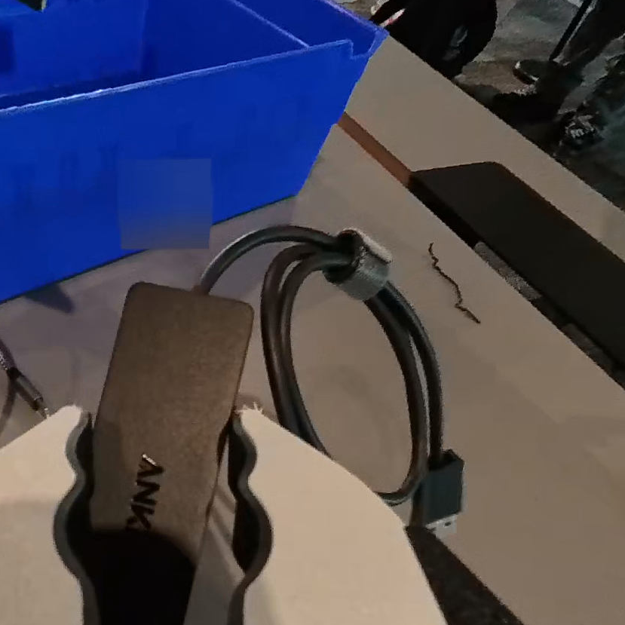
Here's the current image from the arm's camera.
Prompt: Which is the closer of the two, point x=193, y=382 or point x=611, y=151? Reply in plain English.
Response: In the comparison between point x=193, y=382 and point x=611, y=151, the closer to the camera is point x=193, y=382.

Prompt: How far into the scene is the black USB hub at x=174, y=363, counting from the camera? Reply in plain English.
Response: In this image, the depth of the black USB hub at x=174, y=363 is roughly 13.9cm.

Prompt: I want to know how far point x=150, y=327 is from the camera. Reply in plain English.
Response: In camera coordinates, point x=150, y=327 has a depth of 14.1cm.

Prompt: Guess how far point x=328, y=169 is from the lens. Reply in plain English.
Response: The camera sees point x=328, y=169 at a depth of 50.6cm.

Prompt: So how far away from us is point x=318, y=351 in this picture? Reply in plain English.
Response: Point x=318, y=351 has a depth from the camera of 35.0cm.

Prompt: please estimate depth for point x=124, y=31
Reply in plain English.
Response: The distance from the camera to point x=124, y=31 is 49.9cm.

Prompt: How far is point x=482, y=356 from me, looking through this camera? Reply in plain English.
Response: The distance from the camera to point x=482, y=356 comes out to 39.4cm.

